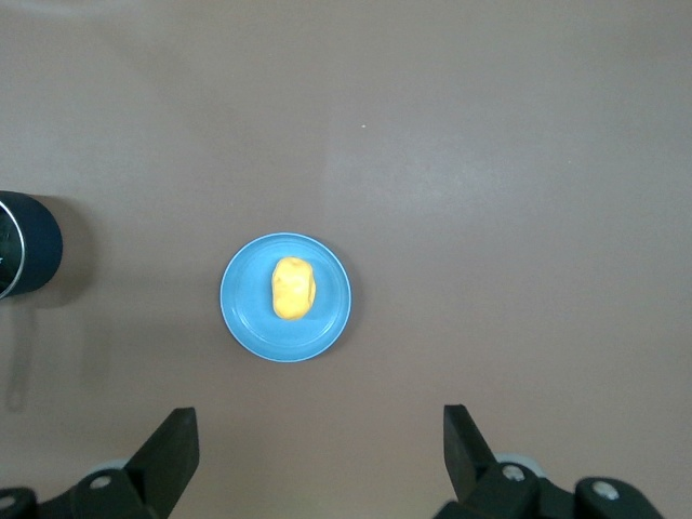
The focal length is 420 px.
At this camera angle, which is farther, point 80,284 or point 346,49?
point 80,284

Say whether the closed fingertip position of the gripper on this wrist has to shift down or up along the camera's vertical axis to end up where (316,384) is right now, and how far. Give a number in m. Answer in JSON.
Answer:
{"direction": "down", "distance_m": 0.136}

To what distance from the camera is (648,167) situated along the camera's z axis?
0.62 meters

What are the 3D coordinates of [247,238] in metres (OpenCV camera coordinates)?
(-0.156, -0.035, 0.644)

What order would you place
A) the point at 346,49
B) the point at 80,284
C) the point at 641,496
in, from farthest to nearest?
the point at 80,284, the point at 346,49, the point at 641,496

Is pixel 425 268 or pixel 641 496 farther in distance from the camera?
pixel 425 268

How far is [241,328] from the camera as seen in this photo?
64.4 cm

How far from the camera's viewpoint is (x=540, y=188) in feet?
2.05

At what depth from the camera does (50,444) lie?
68.4 centimetres

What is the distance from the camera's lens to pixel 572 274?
0.64 metres

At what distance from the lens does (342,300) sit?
2.095ft

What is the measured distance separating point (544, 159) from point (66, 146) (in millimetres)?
726

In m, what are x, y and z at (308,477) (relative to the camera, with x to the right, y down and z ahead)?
(-0.066, 0.354, 0.681)

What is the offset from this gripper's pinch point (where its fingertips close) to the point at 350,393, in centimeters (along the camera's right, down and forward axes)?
(1.4, 15.0, 50.1)

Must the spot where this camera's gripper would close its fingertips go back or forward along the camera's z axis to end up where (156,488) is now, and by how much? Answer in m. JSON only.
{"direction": "back", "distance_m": 0.046}

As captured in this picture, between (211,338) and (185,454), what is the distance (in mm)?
551

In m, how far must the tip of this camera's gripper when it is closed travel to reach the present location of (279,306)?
0.45

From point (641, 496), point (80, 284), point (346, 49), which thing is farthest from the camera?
point (80, 284)

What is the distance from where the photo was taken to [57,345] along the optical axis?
668 mm

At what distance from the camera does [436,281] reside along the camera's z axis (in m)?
0.64

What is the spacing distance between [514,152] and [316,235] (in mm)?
321

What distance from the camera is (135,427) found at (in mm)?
679

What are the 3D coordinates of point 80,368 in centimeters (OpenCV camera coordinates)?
(-43.4, 17.3, 67.1)

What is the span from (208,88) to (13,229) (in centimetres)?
33.8

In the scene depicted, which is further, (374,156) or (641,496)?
(374,156)

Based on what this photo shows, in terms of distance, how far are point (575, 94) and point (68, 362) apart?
0.89 m

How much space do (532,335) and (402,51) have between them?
1.552 ft
